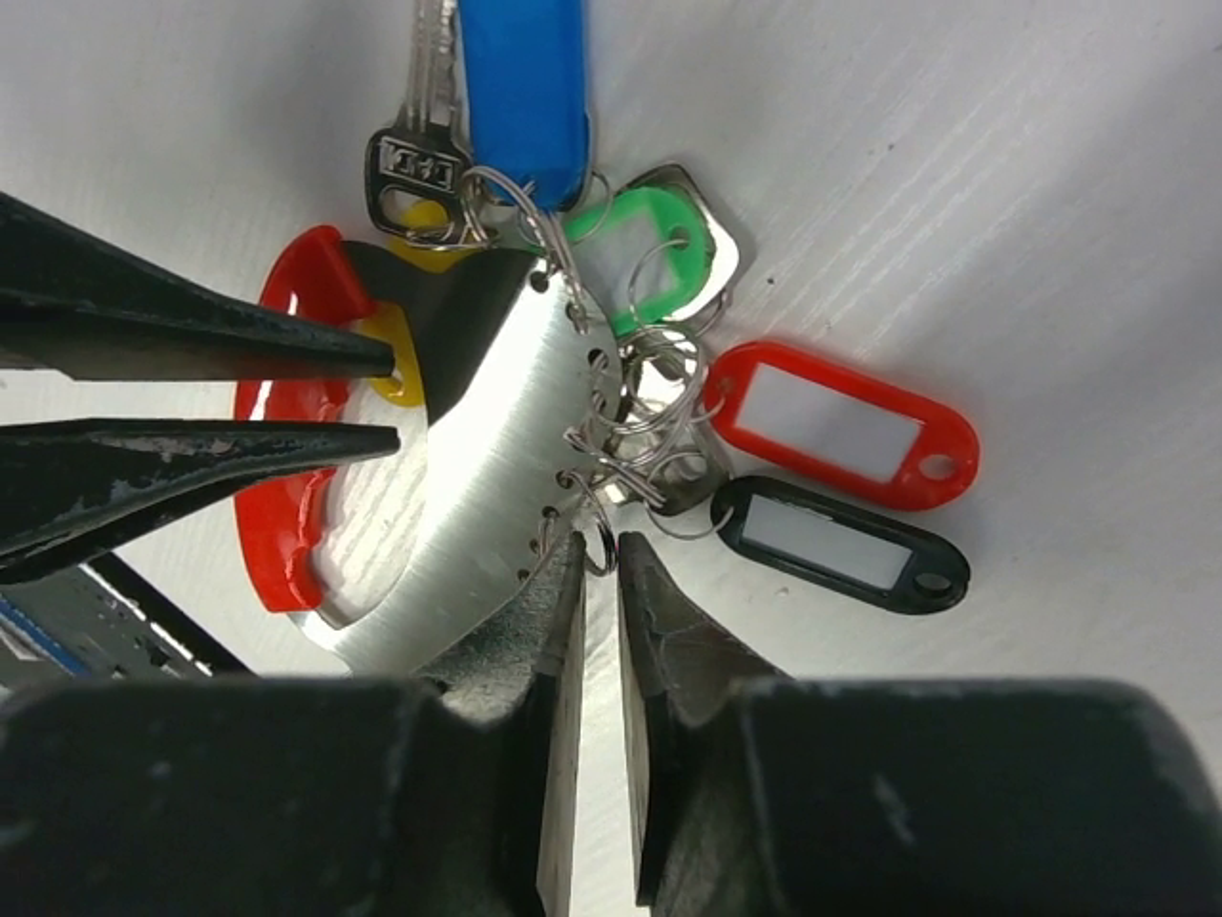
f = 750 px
> What's the z-distance of the red-tagged key at column 867, row 438 from the camera, in centimetres? Leave out the unit.
13.2
> longest dimension the red-tagged key at column 867, row 438
I need it in centimetres. Leave out the unit.
4.9
